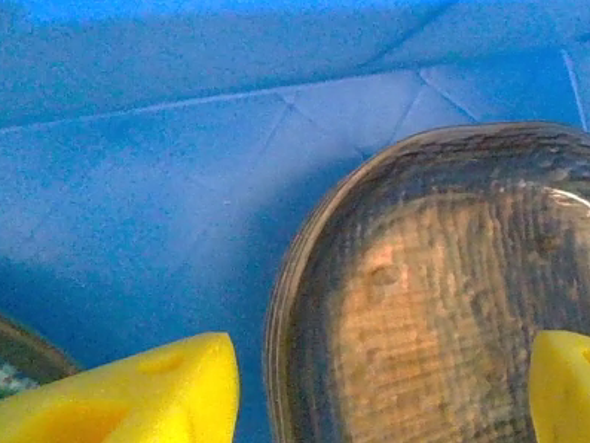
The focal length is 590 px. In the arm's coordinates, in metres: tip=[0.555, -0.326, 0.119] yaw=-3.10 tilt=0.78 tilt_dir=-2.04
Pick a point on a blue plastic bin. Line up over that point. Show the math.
Blue plastic bin: at (150, 60)
Spot straight below the gripper: (291, 333)
Offset right in the picture ≈ -0.037 m
Offset up in the picture ≈ 0.060 m
Picture right, in the arm's axes = (cos(yaw), sin(yaw)) = (cos(-3.10), sin(-3.10)) = (-0.999, -0.042)
Picture up, in the arm's axes = (-sin(yaw), cos(yaw)) = (0.042, -0.999)
Move = offset right * picture right + offset up * picture up = -0.037 * (-0.999, -0.042) + 0.060 * (0.042, -0.999) = (0.039, -0.058) m
Goal = tip + move = (0.555, -0.326) + (0.039, -0.058) = (0.594, -0.384) m
Distance to move = sqrt(0.039^2 + (-0.058)^2) = 0.070 m
Lined up already (within 0.02 m)? 0.070 >= 0.02, so no
